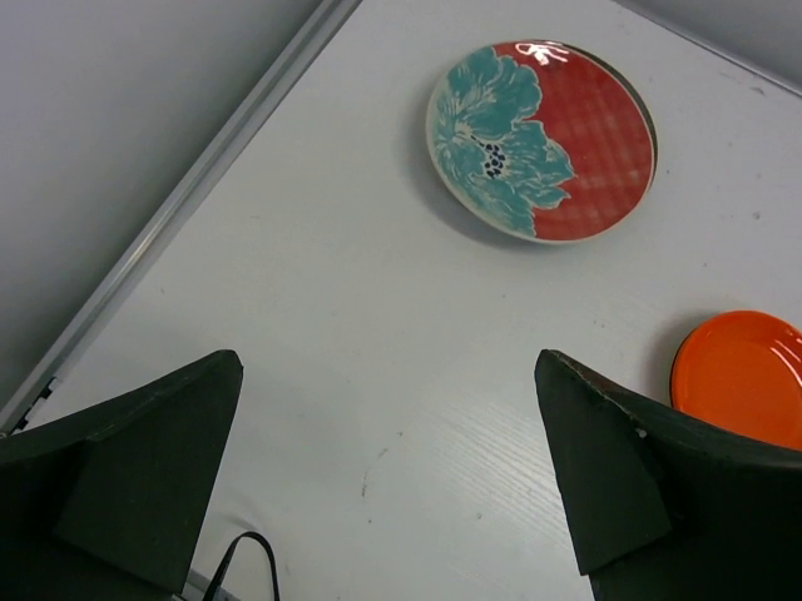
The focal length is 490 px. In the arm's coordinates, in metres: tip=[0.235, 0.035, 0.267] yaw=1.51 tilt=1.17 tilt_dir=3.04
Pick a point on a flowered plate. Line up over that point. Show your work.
Flowered plate: at (541, 138)
Going straight down, the gripper lands at: (373, 417)
Gap right in the image ~ 0.158 m
Gap up in the image ~ 0.258 m
Image right, in the arm's axes = (cos(yaw), sin(yaw)) = (cos(1.51), sin(1.51)) = (0.061, 0.998)
Image up, in the arm's axes = (-sin(yaw), cos(yaw)) = (-0.998, 0.061)
Move = gap right * image right + gap up * image up = 0.158 * (0.061, 0.998) + 0.258 * (-0.998, 0.061) = (-0.248, 0.173) m
Goal = tip + move = (0.235, 0.035) + (-0.248, 0.173) = (-0.013, 0.208) m
Length of the move = sqrt((-0.248)**2 + 0.173**2) = 0.302 m
Lined up already (within 0.02 m)? 0.302 >= 0.02, so no
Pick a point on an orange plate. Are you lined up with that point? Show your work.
Orange plate: at (736, 374)
Going straight down, the gripper lands at: (373, 417)
Gap right in the image ~ 0.323 m
Gap up in the image ~ 0.035 m
Image right, in the arm's axes = (cos(yaw), sin(yaw)) = (cos(1.51), sin(1.51)) = (0.061, 0.998)
Image up, in the arm's axes = (-sin(yaw), cos(yaw)) = (-0.998, 0.061)
Move = gap right * image right + gap up * image up = 0.323 * (0.061, 0.998) + 0.035 * (-0.998, 0.061) = (-0.015, 0.324) m
Goal = tip + move = (0.235, 0.035) + (-0.015, 0.324) = (0.220, 0.359) m
Length of the move = sqrt((-0.015)**2 + 0.324**2) = 0.324 m
Lined up (within 0.02 m)? 0.324 >= 0.02, so no
